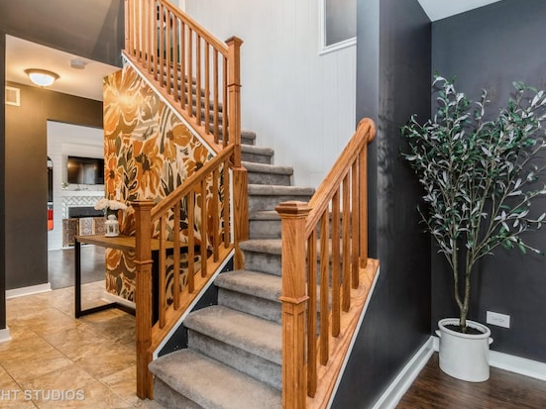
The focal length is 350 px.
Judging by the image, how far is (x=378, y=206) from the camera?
2.05 meters

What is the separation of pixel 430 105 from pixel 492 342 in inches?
76.7

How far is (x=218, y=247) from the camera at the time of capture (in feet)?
8.45

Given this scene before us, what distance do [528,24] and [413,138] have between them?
3.92ft

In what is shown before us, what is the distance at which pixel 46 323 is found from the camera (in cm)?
333

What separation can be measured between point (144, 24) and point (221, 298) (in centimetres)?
299

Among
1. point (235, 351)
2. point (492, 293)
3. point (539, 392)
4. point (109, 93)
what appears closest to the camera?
point (235, 351)

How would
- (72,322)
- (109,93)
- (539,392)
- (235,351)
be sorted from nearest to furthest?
(235,351) < (539,392) < (72,322) < (109,93)

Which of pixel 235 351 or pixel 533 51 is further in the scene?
pixel 533 51

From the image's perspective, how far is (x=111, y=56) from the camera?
3800 mm

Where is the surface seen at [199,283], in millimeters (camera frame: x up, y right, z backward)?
(-551, -511, -2415)

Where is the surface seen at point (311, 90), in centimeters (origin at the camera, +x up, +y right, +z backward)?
(110, 37, -341)

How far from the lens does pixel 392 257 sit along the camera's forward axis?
2.24m

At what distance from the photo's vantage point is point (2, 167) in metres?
2.96

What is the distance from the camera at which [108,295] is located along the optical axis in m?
4.01

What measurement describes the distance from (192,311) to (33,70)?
339 cm

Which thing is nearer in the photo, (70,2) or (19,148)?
(70,2)

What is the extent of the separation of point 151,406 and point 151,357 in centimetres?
27

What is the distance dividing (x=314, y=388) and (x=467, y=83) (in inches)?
103

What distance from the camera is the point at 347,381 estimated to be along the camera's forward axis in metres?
1.74

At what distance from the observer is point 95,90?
15.0 ft

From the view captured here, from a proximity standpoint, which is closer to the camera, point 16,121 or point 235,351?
point 235,351

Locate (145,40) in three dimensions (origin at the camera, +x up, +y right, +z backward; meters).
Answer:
(1.74, -1.35, -3.66)
